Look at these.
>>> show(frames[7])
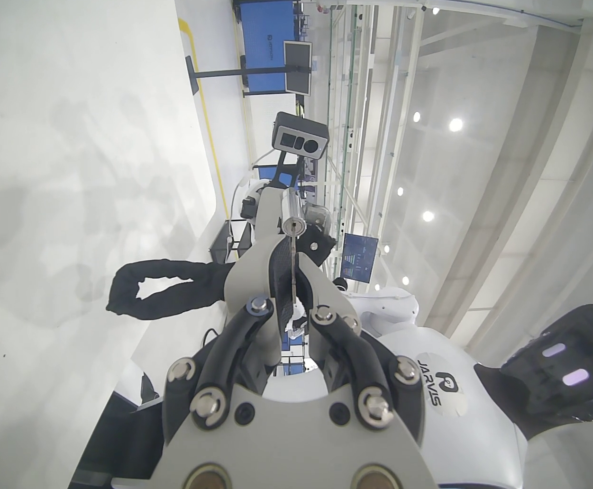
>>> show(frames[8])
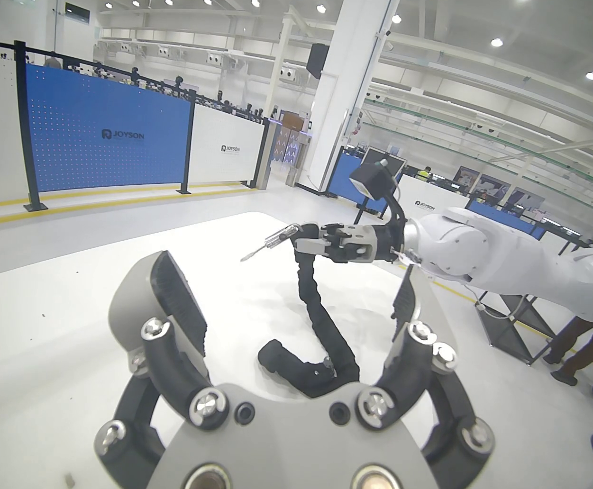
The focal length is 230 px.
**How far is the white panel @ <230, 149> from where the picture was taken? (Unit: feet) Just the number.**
10.5

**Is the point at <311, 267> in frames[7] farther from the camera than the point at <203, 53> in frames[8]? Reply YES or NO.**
NO

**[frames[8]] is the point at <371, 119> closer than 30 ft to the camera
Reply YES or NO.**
YES

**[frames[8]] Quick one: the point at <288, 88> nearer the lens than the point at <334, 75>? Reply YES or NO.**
NO

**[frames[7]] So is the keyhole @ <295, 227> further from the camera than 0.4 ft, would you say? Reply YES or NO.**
YES

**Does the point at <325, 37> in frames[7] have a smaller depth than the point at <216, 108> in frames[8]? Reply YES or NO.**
NO

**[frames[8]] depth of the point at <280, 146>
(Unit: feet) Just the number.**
14.7

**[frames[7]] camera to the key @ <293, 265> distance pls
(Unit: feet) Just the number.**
0.4

